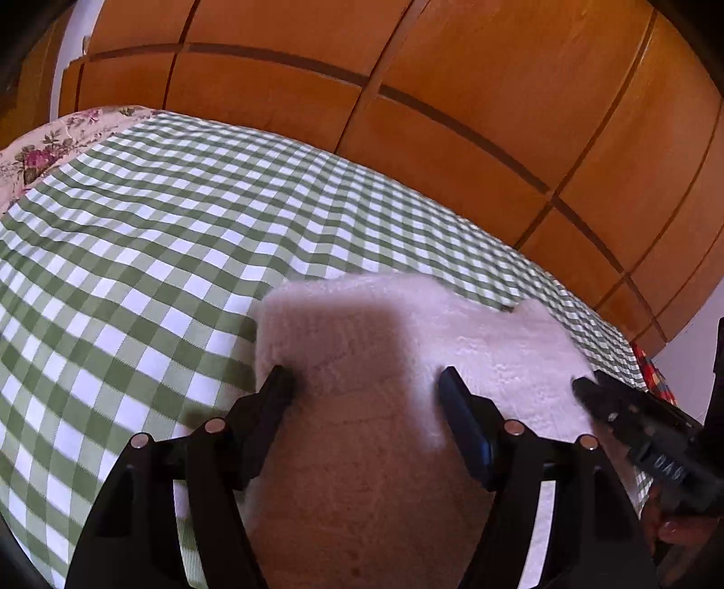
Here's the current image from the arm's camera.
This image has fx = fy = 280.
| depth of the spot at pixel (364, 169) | 37.8cm. |
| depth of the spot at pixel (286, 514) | 7.4cm. |
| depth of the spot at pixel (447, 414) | 9.7cm. |
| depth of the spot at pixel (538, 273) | 41.4cm. |
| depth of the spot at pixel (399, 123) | 37.5cm. |
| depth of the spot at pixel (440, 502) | 7.7cm. |
